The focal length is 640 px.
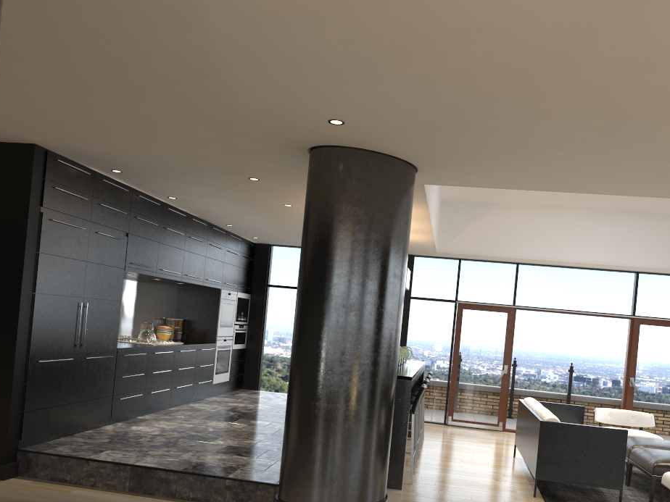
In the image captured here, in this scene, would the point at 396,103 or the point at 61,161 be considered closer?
the point at 396,103

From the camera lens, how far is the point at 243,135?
14.8 feet

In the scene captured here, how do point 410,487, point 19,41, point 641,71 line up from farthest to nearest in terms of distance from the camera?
point 410,487 → point 19,41 → point 641,71

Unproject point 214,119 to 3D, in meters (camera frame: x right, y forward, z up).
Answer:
(-0.77, 4.21, 0.83)

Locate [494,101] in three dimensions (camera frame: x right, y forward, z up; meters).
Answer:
(0.83, 3.40, 0.77)

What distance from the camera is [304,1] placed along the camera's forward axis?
2.58m

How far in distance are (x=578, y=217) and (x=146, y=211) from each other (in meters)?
6.26

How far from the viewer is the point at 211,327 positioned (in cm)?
954

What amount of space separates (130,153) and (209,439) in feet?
9.39

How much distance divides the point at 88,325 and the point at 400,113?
12.9 ft

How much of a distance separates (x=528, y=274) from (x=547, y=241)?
79 centimetres

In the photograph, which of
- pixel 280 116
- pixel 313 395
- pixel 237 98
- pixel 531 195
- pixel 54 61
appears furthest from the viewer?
pixel 531 195

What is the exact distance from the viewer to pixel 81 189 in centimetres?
598

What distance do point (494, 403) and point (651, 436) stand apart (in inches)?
103

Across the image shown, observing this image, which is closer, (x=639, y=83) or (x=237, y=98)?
(x=639, y=83)

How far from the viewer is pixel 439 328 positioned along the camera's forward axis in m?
10.4

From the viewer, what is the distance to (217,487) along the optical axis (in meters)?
4.88

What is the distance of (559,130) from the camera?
3755 millimetres

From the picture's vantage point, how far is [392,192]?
4654 mm

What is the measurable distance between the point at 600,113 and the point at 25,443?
500 centimetres

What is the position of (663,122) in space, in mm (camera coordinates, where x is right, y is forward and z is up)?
(1748, 3459, 678)

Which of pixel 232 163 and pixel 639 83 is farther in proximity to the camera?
pixel 232 163

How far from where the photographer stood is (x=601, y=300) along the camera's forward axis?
32.9 ft
